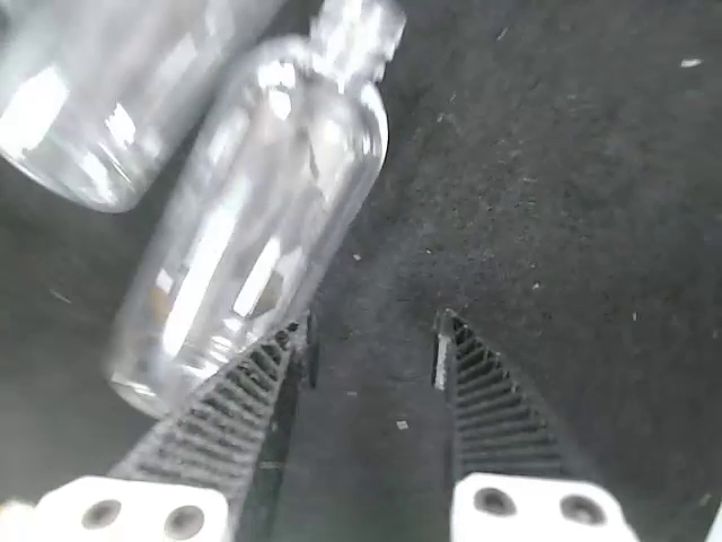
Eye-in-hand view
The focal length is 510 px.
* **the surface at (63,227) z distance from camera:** 16.1 cm
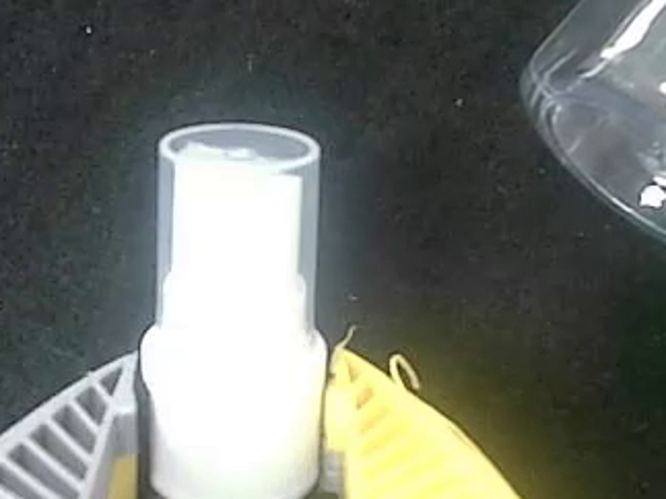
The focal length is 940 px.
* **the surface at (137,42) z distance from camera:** 14.9 cm
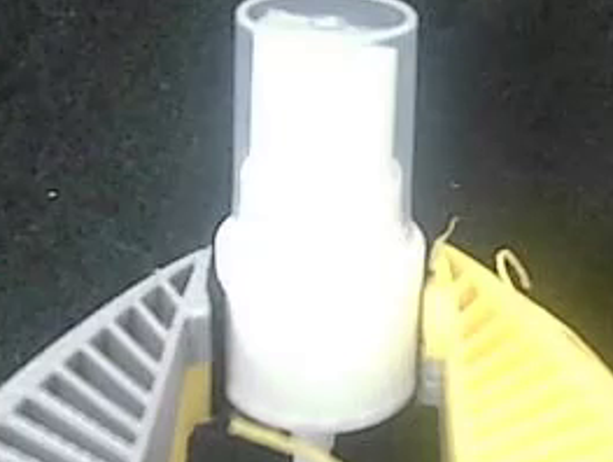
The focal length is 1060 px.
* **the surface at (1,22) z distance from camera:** 15.2 cm
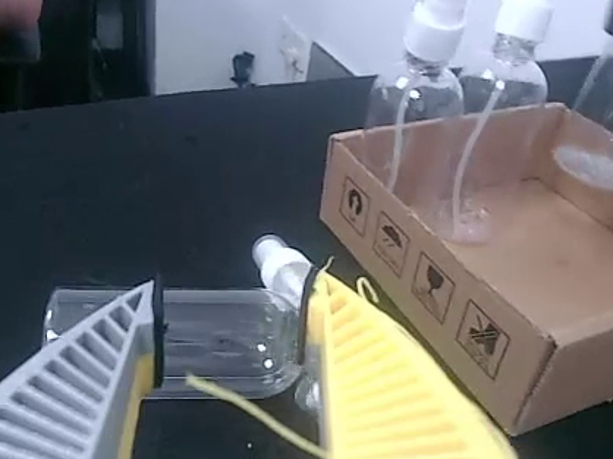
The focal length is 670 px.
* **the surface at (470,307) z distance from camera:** 27.5 cm
